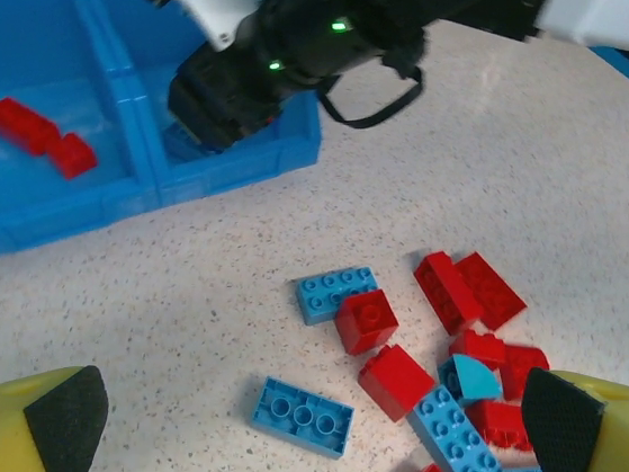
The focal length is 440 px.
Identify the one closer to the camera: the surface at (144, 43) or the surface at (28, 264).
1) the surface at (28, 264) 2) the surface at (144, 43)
1) the surface at (28, 264)
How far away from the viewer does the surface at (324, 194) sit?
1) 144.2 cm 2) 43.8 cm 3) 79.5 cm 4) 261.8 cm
2) 43.8 cm
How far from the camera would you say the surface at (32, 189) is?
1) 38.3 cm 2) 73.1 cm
1) 38.3 cm
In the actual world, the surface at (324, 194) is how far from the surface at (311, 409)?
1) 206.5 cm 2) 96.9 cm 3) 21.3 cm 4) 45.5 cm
3) 21.3 cm
